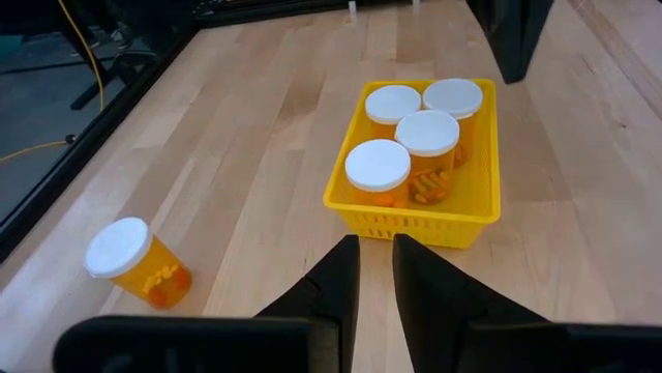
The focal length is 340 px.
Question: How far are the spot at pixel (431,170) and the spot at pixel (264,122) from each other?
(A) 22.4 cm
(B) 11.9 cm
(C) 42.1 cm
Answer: (A) 22.4 cm

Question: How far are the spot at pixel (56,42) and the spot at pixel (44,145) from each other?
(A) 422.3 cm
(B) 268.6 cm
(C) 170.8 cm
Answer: (C) 170.8 cm

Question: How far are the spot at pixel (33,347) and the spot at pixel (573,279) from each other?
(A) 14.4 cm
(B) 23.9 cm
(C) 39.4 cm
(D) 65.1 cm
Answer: (C) 39.4 cm

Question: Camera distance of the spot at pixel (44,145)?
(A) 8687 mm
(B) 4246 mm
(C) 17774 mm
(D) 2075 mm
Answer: (D) 2075 mm

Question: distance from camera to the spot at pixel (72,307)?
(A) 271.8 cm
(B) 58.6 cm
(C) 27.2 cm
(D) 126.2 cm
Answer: (C) 27.2 cm

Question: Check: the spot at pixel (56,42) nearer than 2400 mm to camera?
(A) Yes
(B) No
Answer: (B) No

